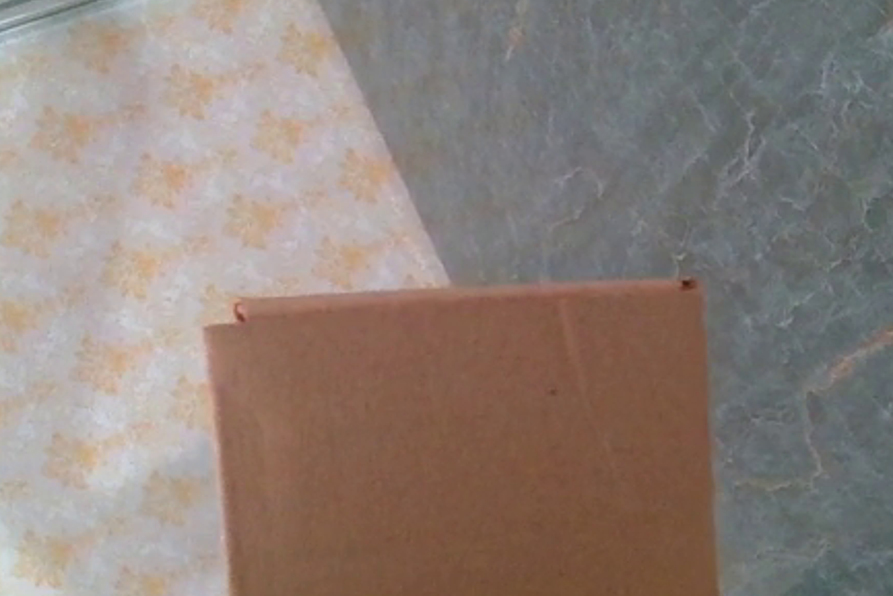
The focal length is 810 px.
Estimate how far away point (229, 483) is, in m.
0.063
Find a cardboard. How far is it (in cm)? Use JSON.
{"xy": [467, 475], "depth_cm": 6.4}
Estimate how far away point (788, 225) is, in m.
0.317
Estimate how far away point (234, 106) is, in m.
0.811
